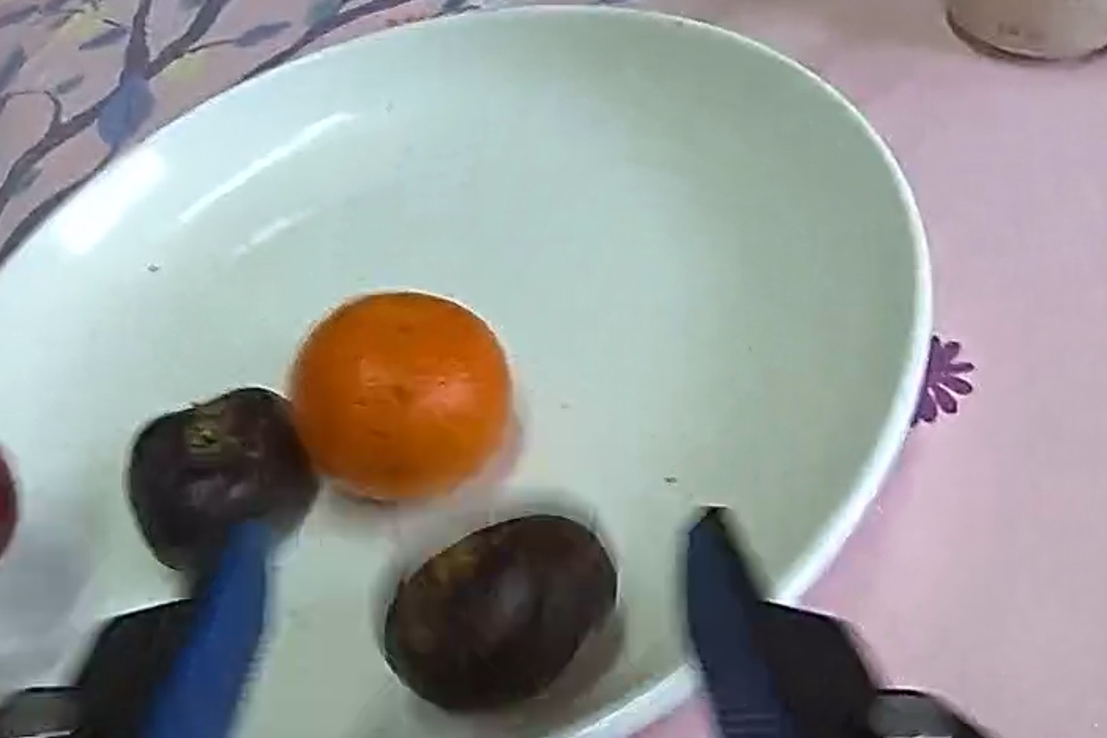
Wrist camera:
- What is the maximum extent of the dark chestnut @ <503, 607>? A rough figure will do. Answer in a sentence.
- I'd say 4 cm.
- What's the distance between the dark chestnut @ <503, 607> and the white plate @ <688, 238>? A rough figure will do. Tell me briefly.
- approx 12 cm
